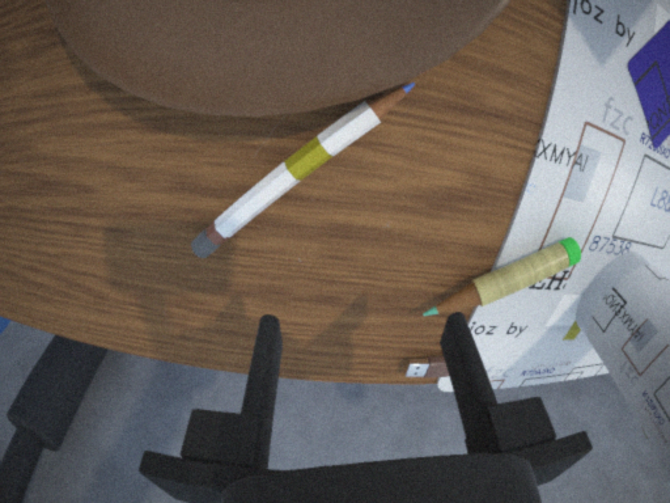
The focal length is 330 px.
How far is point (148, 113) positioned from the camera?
109 millimetres

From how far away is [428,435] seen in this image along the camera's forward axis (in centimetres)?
44.7

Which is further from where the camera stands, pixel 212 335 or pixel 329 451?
pixel 329 451

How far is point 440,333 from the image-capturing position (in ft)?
0.577

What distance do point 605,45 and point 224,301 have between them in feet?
0.718

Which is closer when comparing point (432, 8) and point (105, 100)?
point (432, 8)

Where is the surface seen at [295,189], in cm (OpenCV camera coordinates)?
(-1.6, -2.5, 12.9)

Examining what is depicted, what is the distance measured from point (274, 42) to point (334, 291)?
0.110m

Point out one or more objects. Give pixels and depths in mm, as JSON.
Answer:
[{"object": "pencil", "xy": [297, 169], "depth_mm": 116}, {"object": "marker", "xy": [513, 277], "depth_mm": 138}, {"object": "USB stick", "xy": [427, 367], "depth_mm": 179}]

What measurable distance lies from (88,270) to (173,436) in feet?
1.183

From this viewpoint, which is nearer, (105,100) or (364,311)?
(105,100)

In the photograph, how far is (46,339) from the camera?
0.454 m

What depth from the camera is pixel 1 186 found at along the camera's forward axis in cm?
11.7

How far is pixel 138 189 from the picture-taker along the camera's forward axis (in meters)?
0.126

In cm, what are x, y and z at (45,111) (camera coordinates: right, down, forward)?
(-13.3, -6.4, 10.1)

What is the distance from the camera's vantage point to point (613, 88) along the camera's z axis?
0.327 ft

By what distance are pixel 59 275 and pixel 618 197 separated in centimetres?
31.7

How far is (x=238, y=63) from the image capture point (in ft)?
0.295
